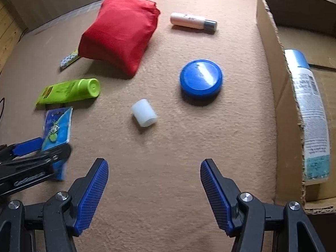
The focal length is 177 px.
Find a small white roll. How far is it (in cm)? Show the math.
Location: (144, 113)
Endpoints: (136, 101), (150, 125)
Size in the image = sqrt((150 - 136)**2 + (125 - 101)**2) = 28 px
Real size ~ 3.2 cm
Depth = focal length * real size / size in the image = 177 * 3.2 / 28 = 20.2 cm
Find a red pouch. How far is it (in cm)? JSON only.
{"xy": [121, 32], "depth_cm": 22.0}
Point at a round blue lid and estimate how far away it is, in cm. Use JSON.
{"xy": [201, 82], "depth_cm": 18.5}
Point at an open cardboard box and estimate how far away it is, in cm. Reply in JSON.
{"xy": [283, 100], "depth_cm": 12.6}
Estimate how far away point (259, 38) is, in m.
0.199
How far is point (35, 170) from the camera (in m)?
0.143
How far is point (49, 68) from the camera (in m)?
0.330
